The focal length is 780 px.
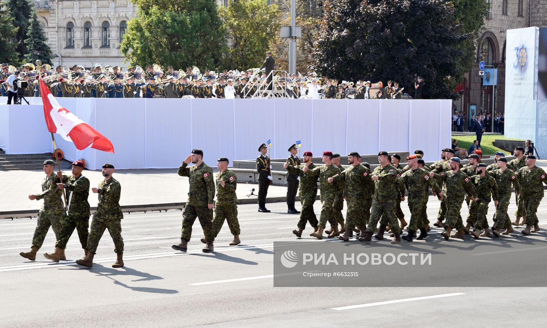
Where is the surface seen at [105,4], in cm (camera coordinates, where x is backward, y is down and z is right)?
(-7300, -1504, -1579)

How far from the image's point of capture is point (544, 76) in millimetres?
44094

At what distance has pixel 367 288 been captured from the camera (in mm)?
11031

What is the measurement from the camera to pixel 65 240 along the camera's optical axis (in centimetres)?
1280

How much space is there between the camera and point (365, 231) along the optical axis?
49.4ft

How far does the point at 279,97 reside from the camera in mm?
35969

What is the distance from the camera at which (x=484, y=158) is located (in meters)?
34.8

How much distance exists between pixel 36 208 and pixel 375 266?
11.6 meters

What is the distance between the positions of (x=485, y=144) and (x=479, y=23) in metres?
16.2

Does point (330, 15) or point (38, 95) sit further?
point (330, 15)

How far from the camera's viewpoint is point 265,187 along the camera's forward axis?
2106cm

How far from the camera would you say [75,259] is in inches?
519

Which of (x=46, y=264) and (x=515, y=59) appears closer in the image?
(x=46, y=264)

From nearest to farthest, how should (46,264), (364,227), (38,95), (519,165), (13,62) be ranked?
1. (46,264)
2. (364,227)
3. (519,165)
4. (38,95)
5. (13,62)

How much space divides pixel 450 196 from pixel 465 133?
39.8 metres

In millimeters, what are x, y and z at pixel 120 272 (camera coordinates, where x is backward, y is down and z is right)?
(-12172, 1705, -2407)

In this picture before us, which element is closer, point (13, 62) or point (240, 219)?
point (240, 219)

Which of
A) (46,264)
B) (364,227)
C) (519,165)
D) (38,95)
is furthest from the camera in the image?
(38,95)

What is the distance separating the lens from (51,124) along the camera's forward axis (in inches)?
584

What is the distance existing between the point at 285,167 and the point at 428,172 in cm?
286

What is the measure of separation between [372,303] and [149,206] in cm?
1276

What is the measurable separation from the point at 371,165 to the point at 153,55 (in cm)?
3067

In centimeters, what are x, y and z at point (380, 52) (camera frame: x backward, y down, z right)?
(-4591, -659, 632)
